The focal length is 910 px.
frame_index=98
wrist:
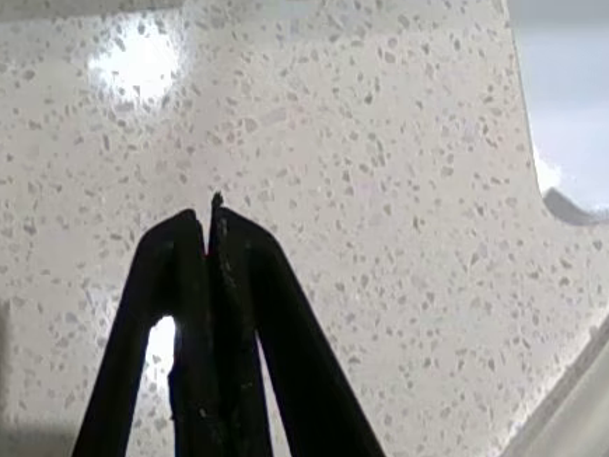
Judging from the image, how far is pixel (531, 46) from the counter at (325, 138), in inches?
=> 8.9
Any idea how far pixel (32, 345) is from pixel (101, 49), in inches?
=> 4.6
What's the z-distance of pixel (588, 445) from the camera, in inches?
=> 14.4
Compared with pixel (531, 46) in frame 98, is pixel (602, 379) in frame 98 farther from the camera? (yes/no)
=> No
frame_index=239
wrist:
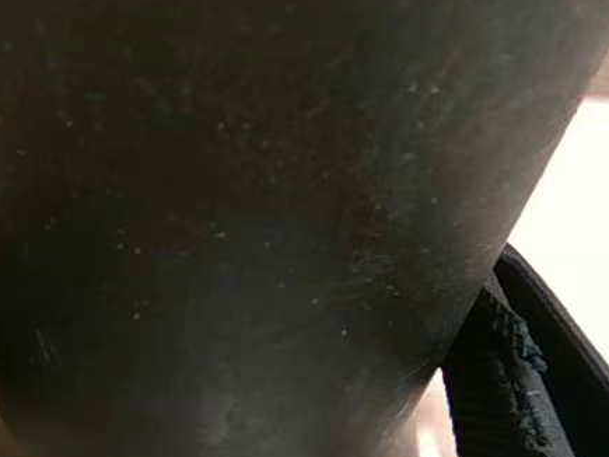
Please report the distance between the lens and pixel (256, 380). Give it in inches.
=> 3.9
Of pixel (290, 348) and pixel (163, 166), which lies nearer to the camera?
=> pixel (163, 166)
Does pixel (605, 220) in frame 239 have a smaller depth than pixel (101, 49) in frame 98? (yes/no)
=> Yes
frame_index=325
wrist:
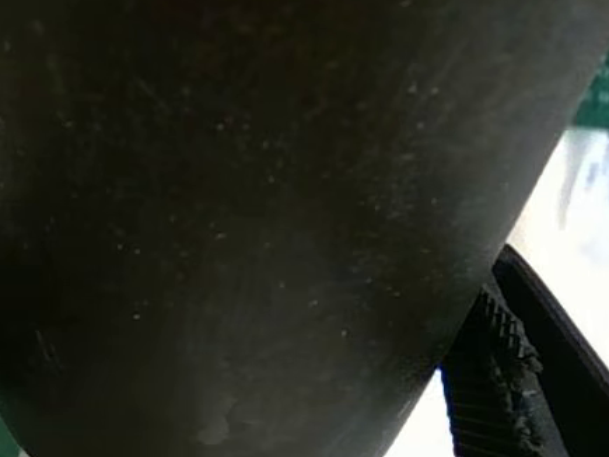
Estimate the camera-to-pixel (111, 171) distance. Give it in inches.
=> 3.2
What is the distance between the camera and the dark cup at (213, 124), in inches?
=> 3.0
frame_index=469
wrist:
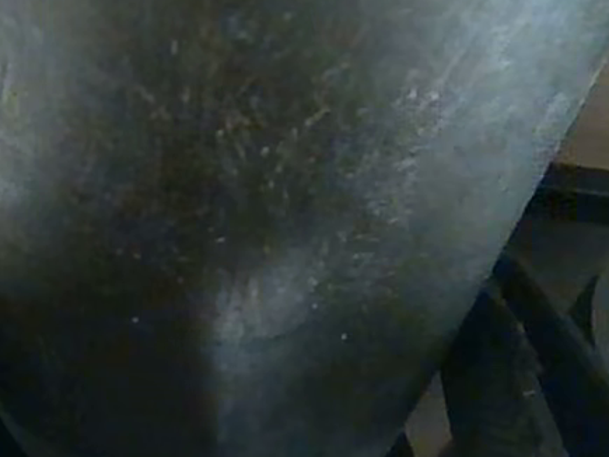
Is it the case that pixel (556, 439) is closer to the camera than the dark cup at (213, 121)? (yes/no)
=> No
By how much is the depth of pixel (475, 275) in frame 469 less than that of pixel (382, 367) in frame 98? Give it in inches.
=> 11.5
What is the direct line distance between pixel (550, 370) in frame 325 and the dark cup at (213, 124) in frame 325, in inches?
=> 2.7
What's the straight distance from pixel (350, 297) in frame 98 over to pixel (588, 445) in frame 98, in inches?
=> 4.1
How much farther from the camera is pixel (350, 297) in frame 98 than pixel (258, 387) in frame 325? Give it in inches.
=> 10.0
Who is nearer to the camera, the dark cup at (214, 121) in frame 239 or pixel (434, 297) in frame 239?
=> dark cup at (214, 121) in frame 239
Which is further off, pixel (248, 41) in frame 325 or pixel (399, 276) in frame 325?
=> pixel (399, 276) in frame 325
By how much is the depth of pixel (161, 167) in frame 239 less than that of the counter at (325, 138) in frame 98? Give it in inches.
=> 11.5
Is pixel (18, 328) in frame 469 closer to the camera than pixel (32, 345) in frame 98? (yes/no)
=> Yes
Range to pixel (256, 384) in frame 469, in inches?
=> 2.7
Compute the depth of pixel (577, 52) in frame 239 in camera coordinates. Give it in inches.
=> 3.4
